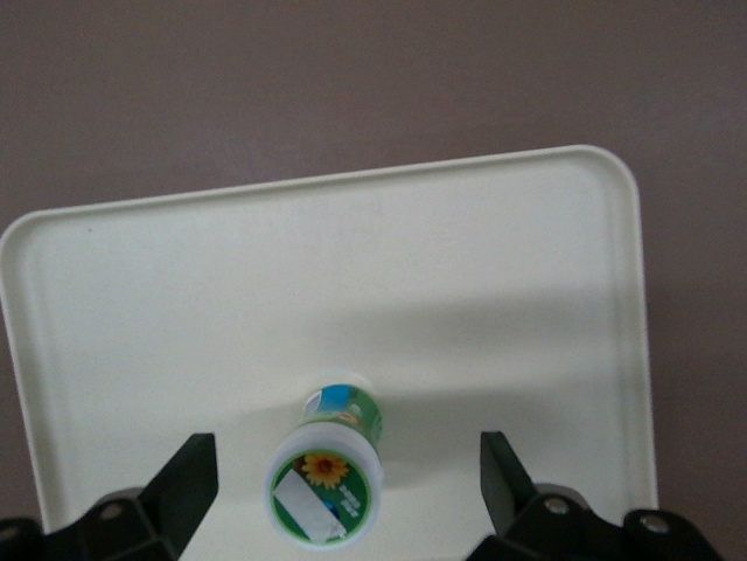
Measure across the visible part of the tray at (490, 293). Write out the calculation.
Actual span ≈ 39.5 cm
Edge pixels: (23, 413), (646, 336)
Apparent span = sqrt((646 - 23)^2 + (413 - 336)^2) = 628 px
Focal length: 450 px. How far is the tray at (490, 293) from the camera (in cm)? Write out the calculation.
Depth = focal length * actual span / apparent span = 450 * 39.5 / 628 = 28.3 cm
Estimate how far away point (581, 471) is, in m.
0.28
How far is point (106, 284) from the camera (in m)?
0.28
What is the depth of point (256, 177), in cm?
27.6
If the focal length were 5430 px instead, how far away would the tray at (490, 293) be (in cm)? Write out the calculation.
Depth = focal length * actual span / apparent span = 5430 * 39.5 / 628 = 341.5 cm
